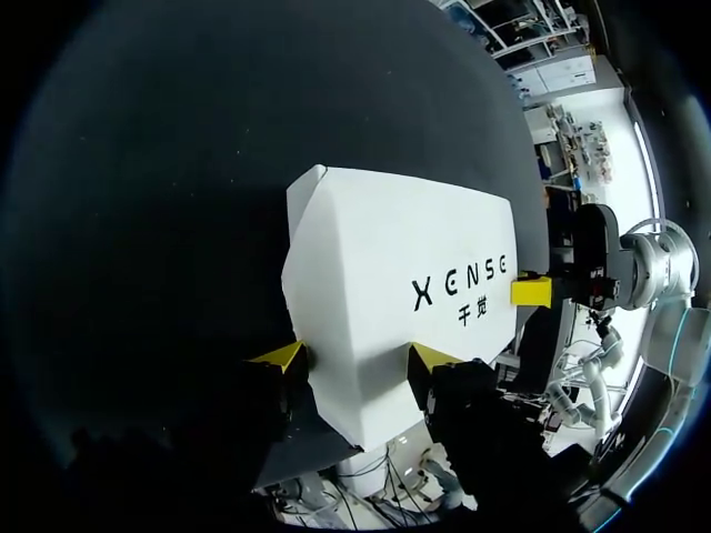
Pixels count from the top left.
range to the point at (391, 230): 4 inches
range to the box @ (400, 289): 4 inches
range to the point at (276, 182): 4 inches
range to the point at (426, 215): 5 inches
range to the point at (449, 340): 5 inches
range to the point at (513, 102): 16 inches
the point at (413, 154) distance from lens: 7 inches
